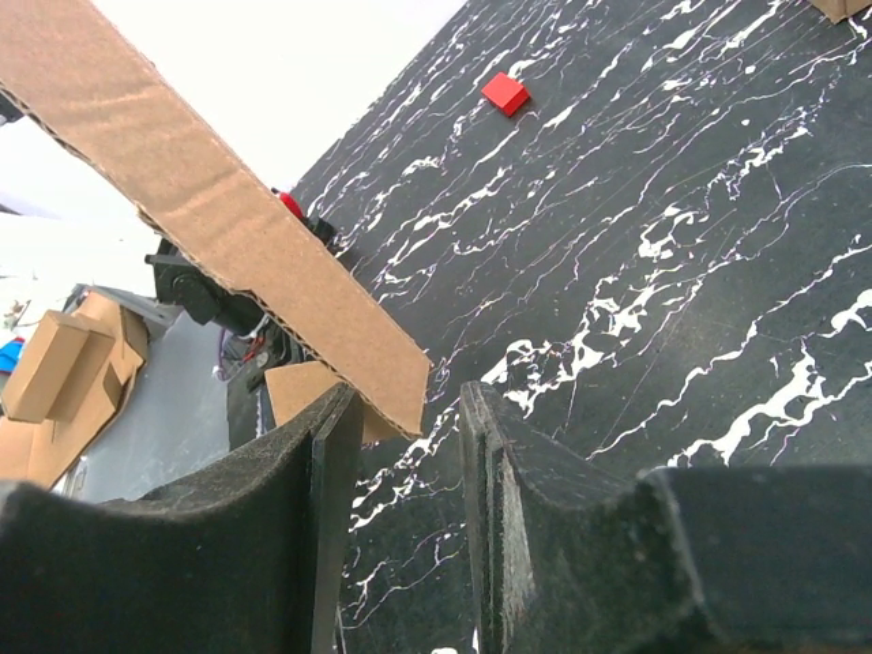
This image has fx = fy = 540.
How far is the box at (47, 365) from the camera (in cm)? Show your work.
Actual size ~ 12.6 cm
Opposite edges: (22, 351), (86, 388)
Size in the image = sqrt((86 - 22)**2 + (388 - 351)**2) = 74 px
Depth = focal length * actual size / size in the image = 540 * 12.6 / 74 = 91.9 cm
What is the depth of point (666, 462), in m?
0.276
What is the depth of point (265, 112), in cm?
79.4
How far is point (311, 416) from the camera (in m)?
0.116
